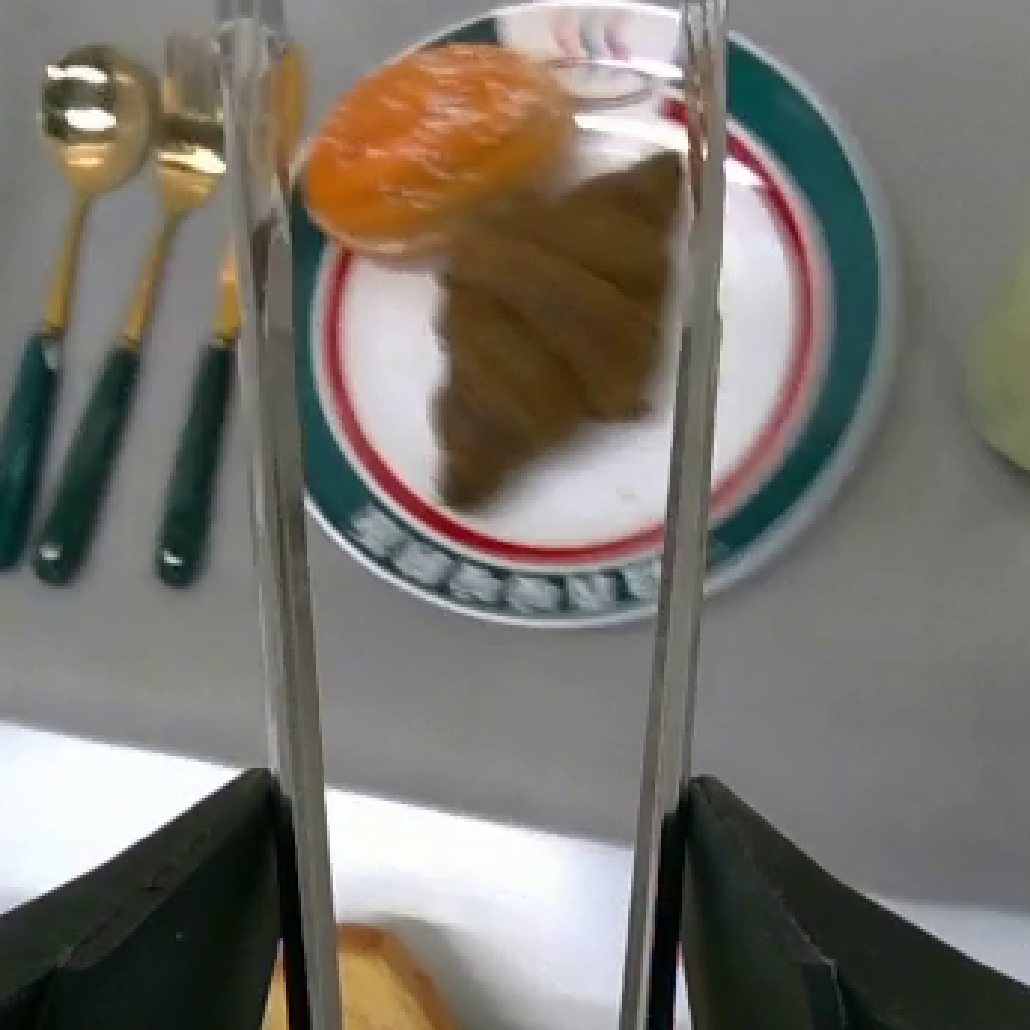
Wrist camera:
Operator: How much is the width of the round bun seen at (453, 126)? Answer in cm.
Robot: 5.2
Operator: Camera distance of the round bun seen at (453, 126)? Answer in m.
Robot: 0.339
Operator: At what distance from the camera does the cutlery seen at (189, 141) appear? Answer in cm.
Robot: 40.1
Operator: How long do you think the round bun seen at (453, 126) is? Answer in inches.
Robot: 3.3
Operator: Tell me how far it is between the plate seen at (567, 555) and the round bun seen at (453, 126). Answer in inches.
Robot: 5.1
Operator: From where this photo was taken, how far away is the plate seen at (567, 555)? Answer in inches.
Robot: 14.4
